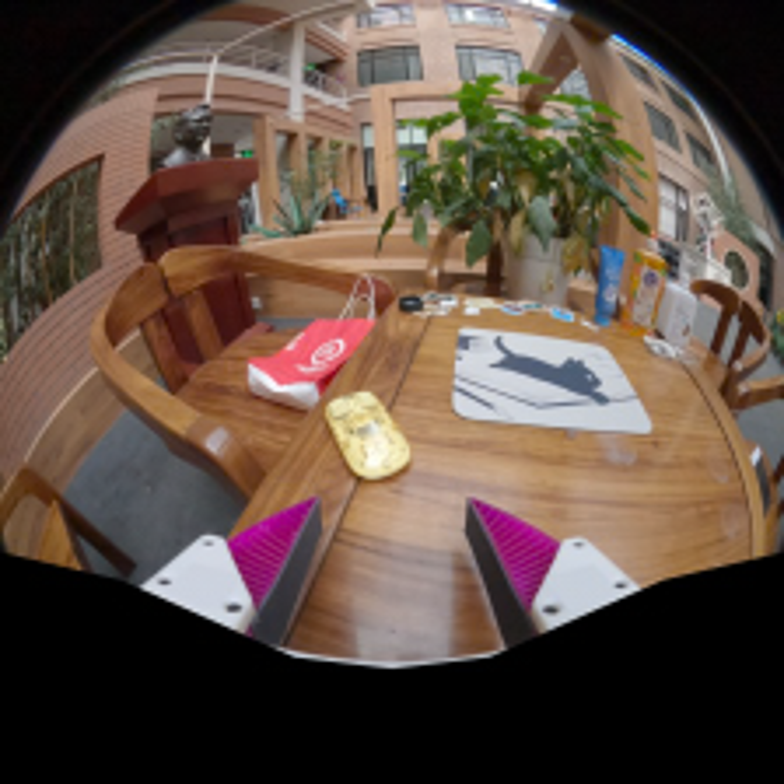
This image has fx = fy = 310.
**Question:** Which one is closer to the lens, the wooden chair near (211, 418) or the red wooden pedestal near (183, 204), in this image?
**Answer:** The closer one is the wooden chair.

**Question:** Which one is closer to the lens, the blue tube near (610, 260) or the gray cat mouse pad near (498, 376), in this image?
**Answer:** That would be the gray cat mouse pad.

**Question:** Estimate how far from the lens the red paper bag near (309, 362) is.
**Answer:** About 67.1 cm.

